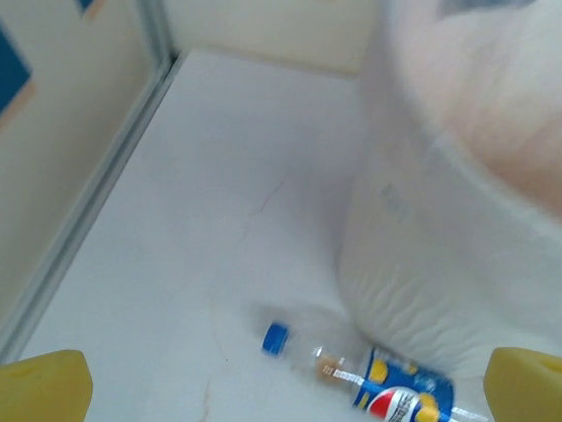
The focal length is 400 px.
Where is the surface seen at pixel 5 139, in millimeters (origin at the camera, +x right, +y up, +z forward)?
(-278, 72, 399)

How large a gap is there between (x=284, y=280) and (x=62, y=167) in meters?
0.308

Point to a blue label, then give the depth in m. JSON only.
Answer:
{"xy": [397, 389], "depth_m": 0.336}

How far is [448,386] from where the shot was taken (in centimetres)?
34.3

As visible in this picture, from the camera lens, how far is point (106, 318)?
1.372 feet

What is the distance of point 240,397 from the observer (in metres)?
0.382

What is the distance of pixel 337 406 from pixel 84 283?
0.299 metres

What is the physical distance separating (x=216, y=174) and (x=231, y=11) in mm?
252

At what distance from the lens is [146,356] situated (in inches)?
15.71

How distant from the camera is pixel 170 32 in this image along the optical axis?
2.090ft

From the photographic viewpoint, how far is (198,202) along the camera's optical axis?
1.625 feet

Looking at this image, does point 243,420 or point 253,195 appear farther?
point 253,195

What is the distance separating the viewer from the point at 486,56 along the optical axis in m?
0.350

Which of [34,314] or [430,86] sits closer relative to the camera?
[430,86]

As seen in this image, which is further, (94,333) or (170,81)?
(170,81)

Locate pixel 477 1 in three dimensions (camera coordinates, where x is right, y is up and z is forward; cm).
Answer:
(15.1, 16.1, 30.7)

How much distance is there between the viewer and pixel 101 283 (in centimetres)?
43.8

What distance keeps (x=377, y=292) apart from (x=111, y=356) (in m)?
0.273
